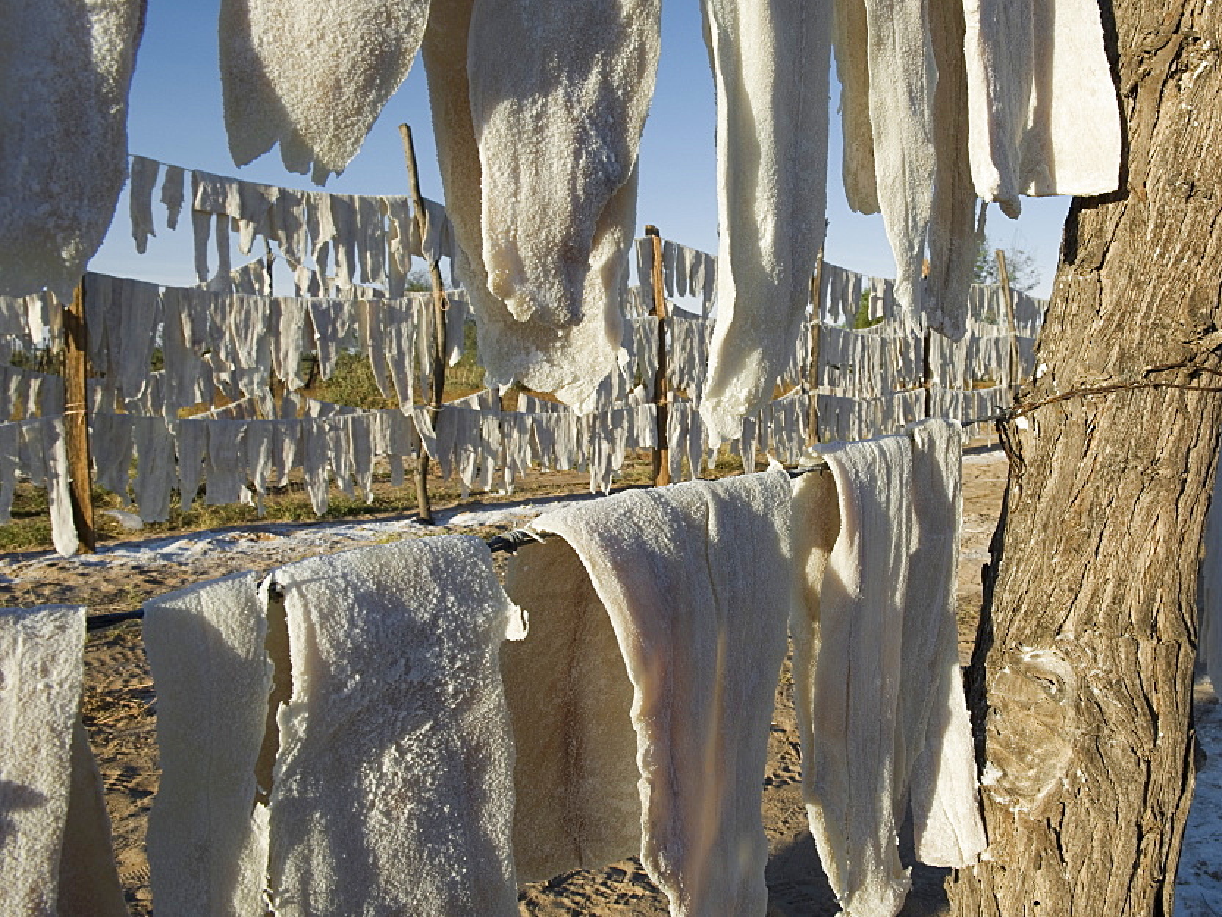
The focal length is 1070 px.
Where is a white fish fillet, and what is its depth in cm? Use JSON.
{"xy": [852, 662], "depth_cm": 158.8}
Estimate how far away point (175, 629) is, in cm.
107.5
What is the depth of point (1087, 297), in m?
1.816
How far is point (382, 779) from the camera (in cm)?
115.0
